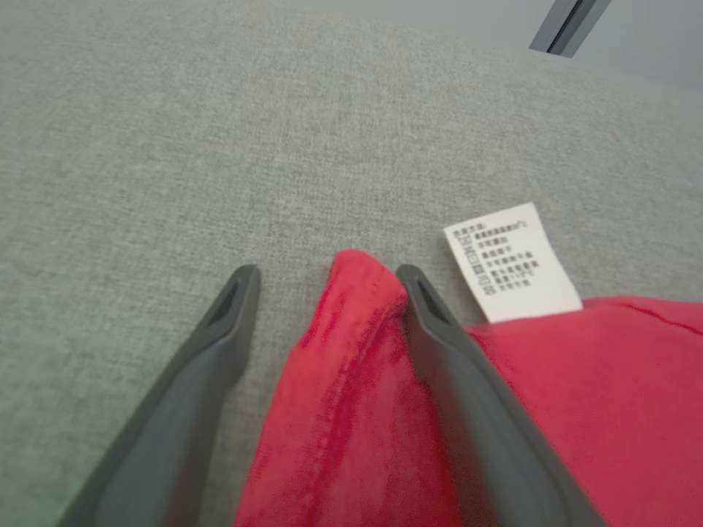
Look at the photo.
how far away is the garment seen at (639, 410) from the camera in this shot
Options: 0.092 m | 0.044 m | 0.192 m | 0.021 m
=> 0.092 m
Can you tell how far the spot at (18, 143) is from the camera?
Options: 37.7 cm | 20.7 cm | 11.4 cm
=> 11.4 cm
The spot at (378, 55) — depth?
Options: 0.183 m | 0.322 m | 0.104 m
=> 0.183 m
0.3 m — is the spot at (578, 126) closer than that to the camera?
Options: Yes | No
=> Yes
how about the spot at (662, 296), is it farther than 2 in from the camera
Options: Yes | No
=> Yes
